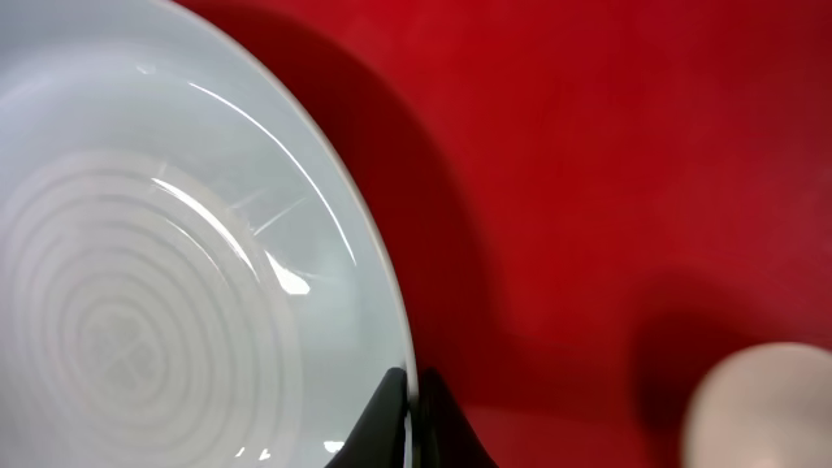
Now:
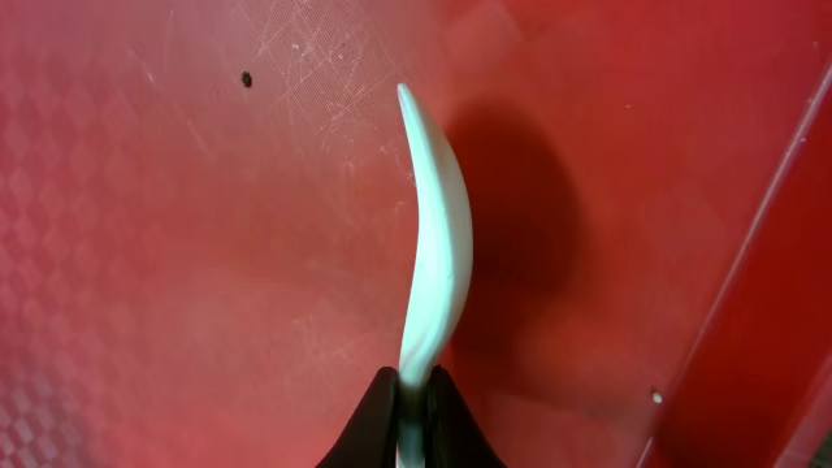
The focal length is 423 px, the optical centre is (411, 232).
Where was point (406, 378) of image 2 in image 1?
moved
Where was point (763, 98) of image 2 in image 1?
out of view
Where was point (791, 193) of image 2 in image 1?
out of view
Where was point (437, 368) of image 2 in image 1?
on the gripper
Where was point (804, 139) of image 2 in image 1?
out of view
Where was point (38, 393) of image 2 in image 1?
out of view
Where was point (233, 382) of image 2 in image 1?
out of view
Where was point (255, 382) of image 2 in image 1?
out of view
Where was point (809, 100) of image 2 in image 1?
out of view
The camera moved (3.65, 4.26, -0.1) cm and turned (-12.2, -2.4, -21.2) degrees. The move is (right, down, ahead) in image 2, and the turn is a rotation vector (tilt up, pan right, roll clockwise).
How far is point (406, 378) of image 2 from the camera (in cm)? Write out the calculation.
In image 1: it moved, so can't triangulate
Estimated depth ~ 8.5 cm
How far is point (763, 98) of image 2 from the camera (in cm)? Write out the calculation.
In image 1: out of view, so can't triangulate
Estimated depth ~ 6.9 cm
